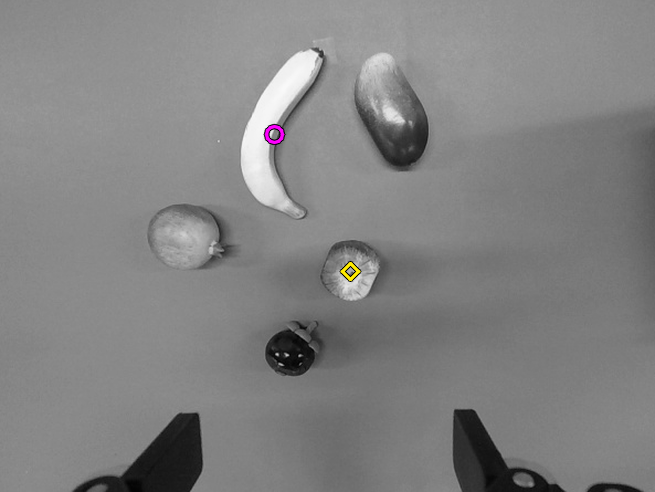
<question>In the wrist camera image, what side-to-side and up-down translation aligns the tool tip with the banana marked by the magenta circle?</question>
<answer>84 millimeters to the left, 175 millimeters up</answer>
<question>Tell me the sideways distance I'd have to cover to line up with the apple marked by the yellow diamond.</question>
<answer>3 millimeters to the right</answer>
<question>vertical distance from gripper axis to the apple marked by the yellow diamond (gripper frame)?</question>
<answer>20 millimeters up</answer>
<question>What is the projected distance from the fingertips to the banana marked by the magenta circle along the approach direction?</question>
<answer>336 millimeters</answer>
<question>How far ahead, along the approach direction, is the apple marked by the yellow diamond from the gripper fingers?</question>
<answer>320 millimeters</answer>
